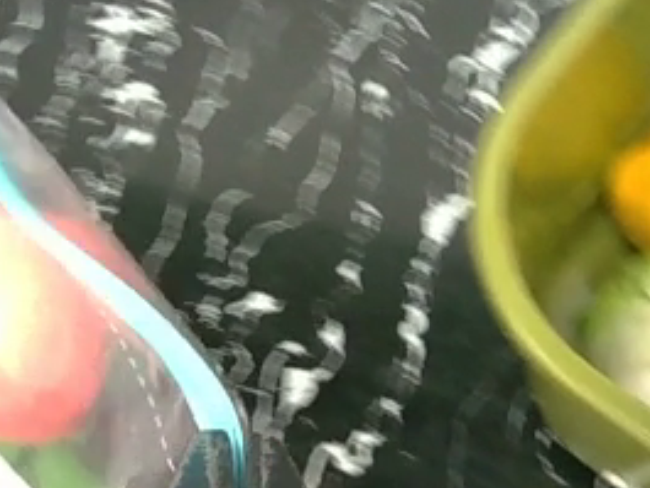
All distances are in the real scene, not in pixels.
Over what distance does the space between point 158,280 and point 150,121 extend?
9.8 cm

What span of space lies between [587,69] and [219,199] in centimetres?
23.0

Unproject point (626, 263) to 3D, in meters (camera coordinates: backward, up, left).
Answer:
(-0.425, -0.009, -0.129)

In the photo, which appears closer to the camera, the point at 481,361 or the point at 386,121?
the point at 481,361

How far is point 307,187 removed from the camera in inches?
19.83

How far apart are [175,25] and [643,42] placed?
290 millimetres

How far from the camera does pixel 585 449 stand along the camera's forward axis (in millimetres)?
390

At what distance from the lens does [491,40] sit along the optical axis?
0.521 meters

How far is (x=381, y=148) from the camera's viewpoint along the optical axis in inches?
19.93

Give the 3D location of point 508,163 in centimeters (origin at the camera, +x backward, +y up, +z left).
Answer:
(-30.4, 2.4, -5.6)

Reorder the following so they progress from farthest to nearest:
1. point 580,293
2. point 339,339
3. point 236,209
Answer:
point 236,209 > point 339,339 > point 580,293

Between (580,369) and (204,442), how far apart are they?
0.167 meters

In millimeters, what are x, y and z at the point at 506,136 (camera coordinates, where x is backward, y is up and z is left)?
(-307, 33, -56)

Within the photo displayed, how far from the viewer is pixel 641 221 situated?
0.398 meters

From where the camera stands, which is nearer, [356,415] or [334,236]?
[356,415]

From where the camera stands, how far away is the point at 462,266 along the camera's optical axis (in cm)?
47.1

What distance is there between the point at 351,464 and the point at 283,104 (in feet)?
0.659

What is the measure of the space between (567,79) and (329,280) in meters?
0.188

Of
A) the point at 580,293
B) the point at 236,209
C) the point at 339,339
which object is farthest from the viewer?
the point at 236,209

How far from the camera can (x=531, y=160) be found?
0.332m

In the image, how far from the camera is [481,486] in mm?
426

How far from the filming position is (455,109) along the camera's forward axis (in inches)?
19.99
